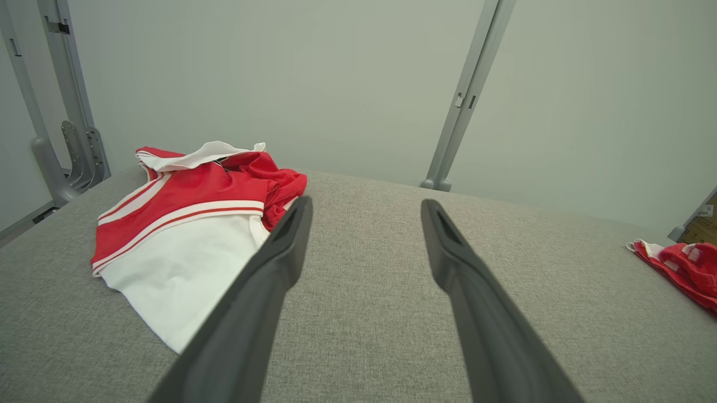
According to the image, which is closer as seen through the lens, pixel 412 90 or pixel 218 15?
pixel 218 15

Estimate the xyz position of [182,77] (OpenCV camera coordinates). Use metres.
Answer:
(-0.393, -0.262, 0.595)

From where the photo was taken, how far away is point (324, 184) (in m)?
0.399

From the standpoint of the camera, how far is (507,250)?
0.338 meters

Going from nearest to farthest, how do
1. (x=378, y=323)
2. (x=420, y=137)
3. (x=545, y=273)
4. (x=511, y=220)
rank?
(x=378, y=323)
(x=545, y=273)
(x=511, y=220)
(x=420, y=137)

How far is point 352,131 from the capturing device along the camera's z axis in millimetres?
690

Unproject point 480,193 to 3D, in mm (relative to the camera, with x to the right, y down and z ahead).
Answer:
(368, -1, 813)

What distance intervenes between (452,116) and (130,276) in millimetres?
691

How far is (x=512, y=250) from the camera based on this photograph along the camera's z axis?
0.340 m

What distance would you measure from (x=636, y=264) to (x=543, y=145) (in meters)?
0.438

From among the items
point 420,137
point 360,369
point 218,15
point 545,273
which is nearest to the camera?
point 360,369

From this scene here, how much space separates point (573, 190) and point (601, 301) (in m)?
0.649

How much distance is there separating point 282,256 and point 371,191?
33.0 centimetres

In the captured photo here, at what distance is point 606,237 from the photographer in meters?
0.432

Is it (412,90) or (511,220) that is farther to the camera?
(412,90)

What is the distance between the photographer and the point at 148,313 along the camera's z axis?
0.631 feet

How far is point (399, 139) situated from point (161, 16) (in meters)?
0.583

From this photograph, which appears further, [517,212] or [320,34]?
[320,34]

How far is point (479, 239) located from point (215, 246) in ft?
0.986

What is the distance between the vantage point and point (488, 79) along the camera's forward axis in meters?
0.645

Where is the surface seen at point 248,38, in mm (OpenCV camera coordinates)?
(-226, -324, 555)

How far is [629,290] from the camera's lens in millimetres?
316

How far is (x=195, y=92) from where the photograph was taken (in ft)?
2.013
